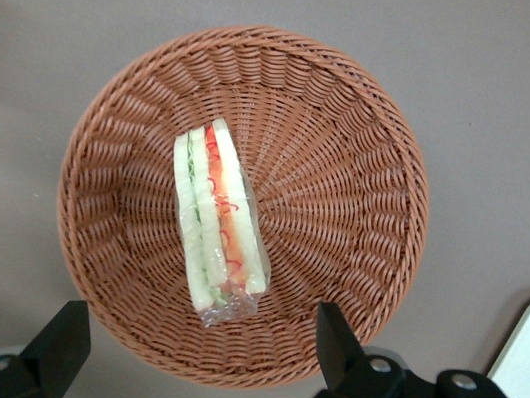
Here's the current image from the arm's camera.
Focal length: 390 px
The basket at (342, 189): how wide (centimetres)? Just about 28.8 cm.
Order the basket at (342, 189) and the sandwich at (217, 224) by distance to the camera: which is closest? I'd say the sandwich.
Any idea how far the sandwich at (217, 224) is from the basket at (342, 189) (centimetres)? About 13.4 cm, straight-line.
